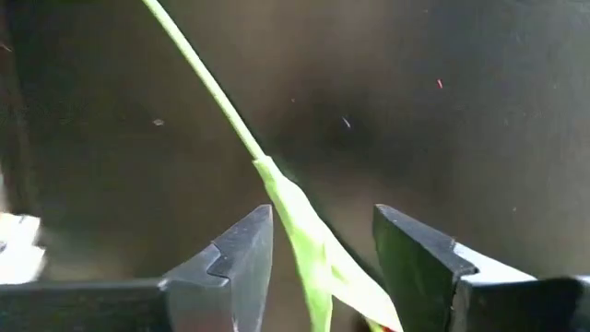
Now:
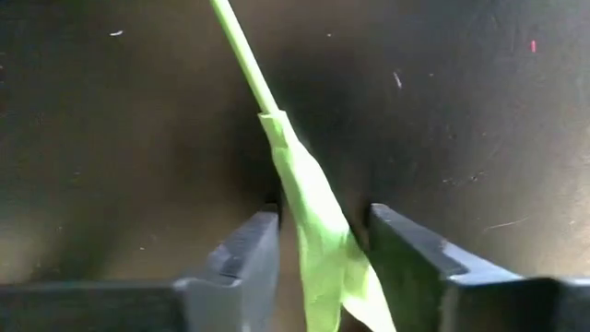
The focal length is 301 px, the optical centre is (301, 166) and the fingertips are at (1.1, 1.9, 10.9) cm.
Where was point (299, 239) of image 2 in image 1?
[292, 245]
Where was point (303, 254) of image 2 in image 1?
[297, 257]
